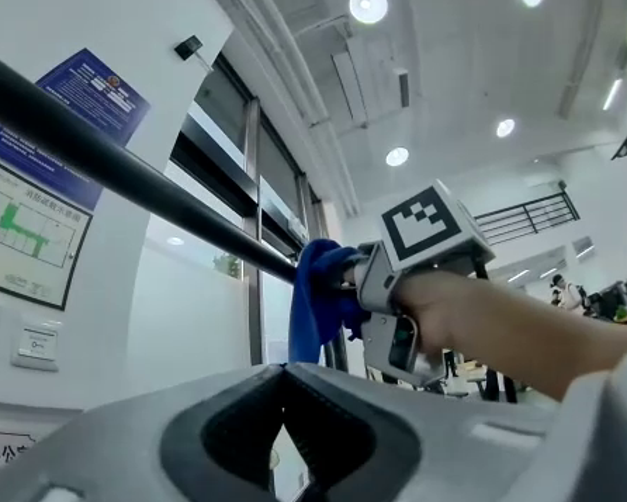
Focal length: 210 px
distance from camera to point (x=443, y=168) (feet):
16
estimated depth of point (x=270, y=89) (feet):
8
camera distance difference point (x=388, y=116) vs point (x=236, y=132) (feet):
5
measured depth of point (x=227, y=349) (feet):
3
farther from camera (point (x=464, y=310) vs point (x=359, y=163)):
point (x=359, y=163)
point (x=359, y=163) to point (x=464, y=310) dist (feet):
17
